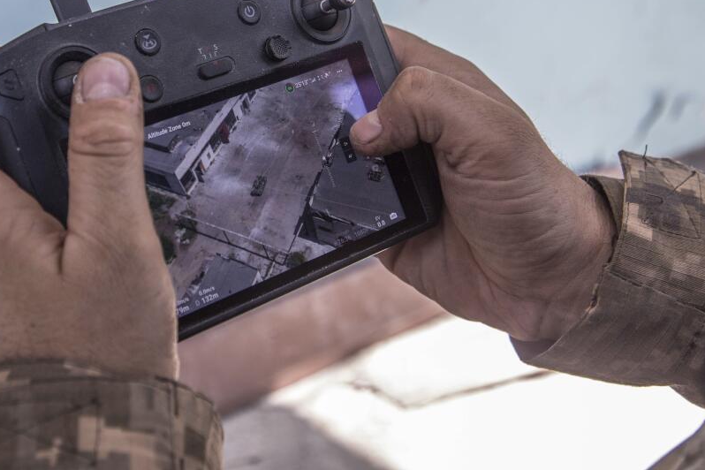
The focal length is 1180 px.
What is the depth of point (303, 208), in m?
0.50
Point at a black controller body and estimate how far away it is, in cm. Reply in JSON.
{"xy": [188, 75], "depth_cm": 48.8}
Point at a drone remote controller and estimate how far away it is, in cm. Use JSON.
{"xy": [218, 112], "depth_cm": 49.2}
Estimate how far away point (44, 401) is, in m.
0.38
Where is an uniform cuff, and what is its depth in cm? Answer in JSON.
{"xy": [646, 277], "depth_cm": 51.3}
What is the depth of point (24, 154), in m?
0.45
